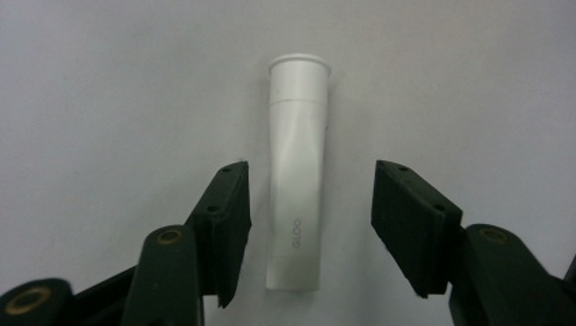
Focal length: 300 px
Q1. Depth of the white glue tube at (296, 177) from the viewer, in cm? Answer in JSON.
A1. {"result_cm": 10.8}

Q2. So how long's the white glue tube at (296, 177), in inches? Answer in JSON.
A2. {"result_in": 3.4}

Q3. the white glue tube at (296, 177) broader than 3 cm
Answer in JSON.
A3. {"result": false}

